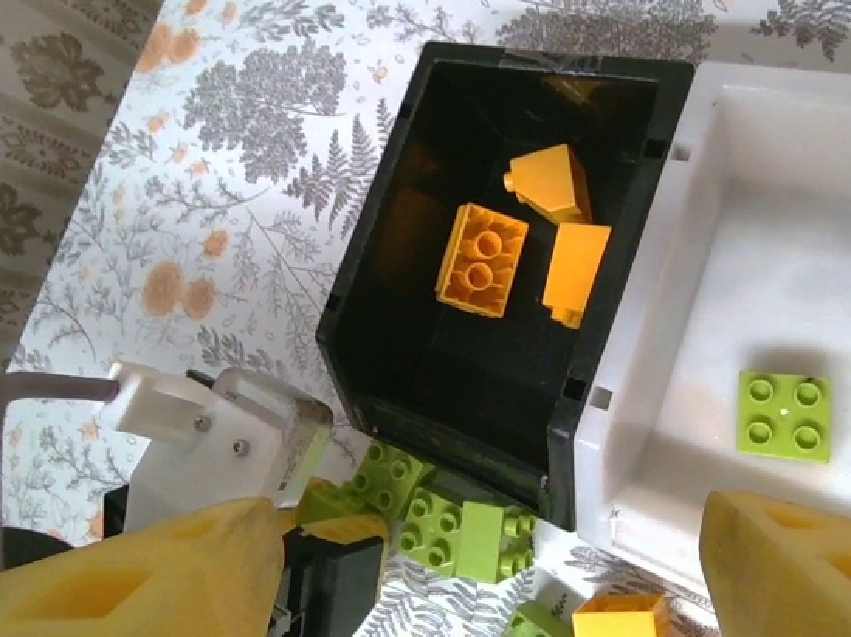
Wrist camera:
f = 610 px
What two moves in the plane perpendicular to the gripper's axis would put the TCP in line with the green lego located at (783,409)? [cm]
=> Right 11.3 cm, down 6.4 cm.
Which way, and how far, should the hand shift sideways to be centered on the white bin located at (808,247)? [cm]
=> Right 13.8 cm.
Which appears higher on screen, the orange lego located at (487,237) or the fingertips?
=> The orange lego located at (487,237).
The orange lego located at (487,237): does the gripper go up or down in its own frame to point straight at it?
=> Down.
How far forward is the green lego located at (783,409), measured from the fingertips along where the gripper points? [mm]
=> 116 mm.
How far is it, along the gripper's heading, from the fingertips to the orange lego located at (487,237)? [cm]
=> 20.7 cm.
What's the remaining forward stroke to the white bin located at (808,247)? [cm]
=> 16.8 cm.
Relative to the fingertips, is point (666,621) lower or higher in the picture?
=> Lower.
